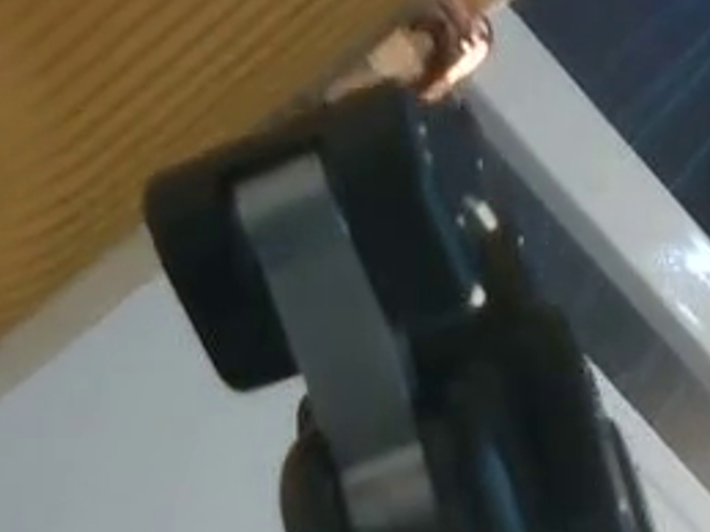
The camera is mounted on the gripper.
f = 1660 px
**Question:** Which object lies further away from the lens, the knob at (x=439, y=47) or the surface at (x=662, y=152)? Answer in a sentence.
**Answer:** Between the surface at (x=662, y=152) and the knob at (x=439, y=47), the one that lies farther from the camera is the surface at (x=662, y=152).

